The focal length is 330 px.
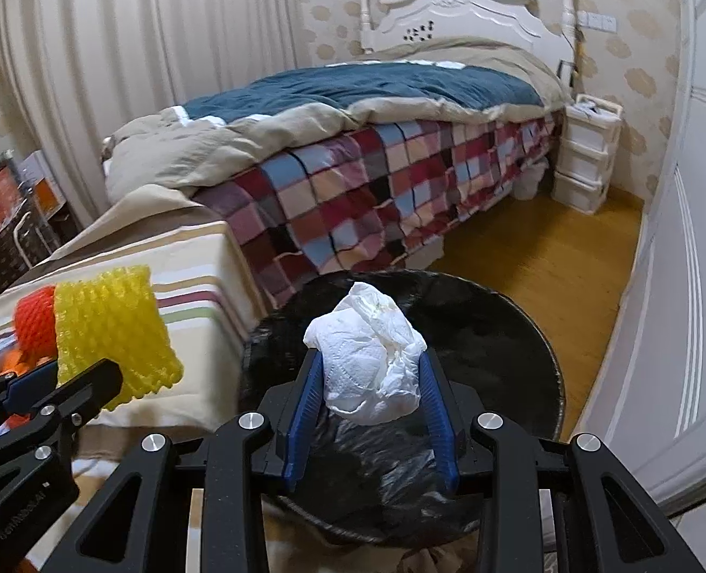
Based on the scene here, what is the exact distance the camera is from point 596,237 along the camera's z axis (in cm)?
122.8

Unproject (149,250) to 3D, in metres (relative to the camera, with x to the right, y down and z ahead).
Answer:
(-0.229, -0.038, 0.322)

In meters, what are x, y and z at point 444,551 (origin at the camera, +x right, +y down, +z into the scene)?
(0.172, 0.535, 0.488)

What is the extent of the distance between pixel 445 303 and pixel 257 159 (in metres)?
0.379

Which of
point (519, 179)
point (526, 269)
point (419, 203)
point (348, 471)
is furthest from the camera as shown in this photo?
point (519, 179)

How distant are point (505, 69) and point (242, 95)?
112.1 centimetres

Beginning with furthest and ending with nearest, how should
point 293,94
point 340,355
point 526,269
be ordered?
1. point 526,269
2. point 293,94
3. point 340,355

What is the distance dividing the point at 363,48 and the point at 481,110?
1915mm

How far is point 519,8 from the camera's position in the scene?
3.876 ft

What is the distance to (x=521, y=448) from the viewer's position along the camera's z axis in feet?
0.208

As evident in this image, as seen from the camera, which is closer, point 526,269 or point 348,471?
point 348,471

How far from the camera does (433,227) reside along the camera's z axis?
0.884 metres

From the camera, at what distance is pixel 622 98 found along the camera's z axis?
1.101m

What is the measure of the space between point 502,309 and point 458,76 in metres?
1.051

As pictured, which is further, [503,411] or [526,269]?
[526,269]

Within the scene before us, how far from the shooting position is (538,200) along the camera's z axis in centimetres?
148.7

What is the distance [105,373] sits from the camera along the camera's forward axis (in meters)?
0.112

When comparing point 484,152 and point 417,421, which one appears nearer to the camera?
point 417,421

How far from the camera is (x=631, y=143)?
119.9cm

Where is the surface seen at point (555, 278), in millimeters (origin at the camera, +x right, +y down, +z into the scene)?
(759, -26, 1085)

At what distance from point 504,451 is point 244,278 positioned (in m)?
0.335

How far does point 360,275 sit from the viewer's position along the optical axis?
36.0cm

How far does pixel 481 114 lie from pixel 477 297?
0.726 meters
